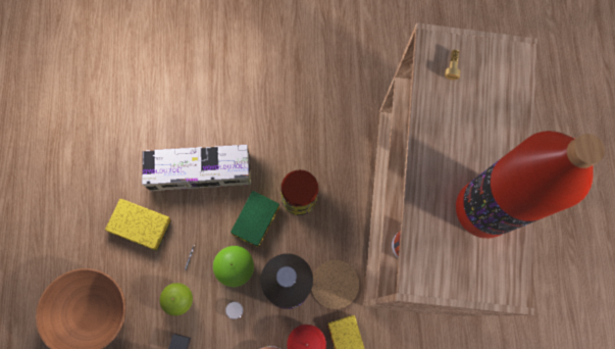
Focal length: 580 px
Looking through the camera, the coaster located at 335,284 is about 1.19 meters away.
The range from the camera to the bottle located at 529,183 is 0.60 meters.
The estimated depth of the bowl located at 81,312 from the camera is 1.17 meters.
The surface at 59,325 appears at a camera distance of 1.15 meters.
